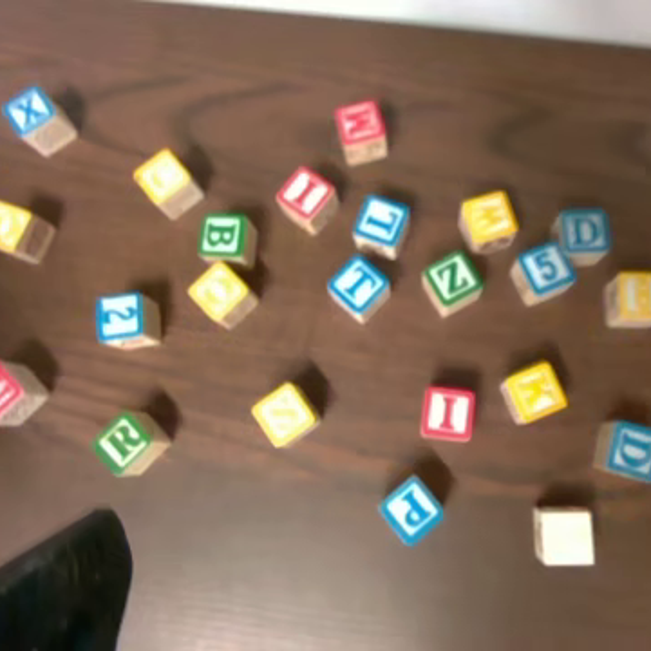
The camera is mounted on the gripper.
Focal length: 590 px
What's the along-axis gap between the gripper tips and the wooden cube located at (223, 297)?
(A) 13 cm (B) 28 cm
B
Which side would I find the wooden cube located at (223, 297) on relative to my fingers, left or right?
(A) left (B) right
A
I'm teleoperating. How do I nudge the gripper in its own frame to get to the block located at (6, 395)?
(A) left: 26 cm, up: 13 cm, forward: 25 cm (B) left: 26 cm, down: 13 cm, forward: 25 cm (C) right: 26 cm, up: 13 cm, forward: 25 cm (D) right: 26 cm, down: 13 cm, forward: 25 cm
B
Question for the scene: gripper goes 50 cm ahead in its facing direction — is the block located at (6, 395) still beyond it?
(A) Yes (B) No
B
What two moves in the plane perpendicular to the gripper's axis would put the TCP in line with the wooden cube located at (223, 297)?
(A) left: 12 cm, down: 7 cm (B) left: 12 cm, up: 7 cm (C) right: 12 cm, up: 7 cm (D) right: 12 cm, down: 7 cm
A
